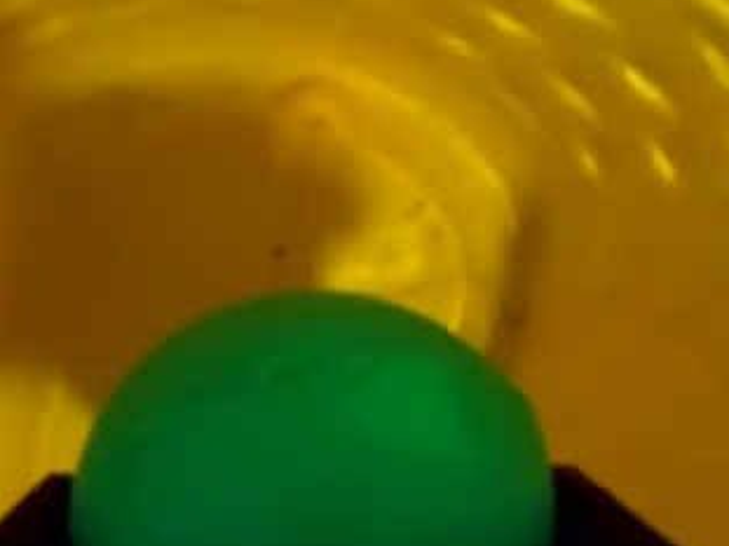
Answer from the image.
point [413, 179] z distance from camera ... 8.1 inches
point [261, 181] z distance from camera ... 7.8 inches
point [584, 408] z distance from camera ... 8.0 inches
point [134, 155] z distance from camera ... 7.5 inches
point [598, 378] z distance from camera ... 7.9 inches
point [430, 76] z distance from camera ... 7.4 inches
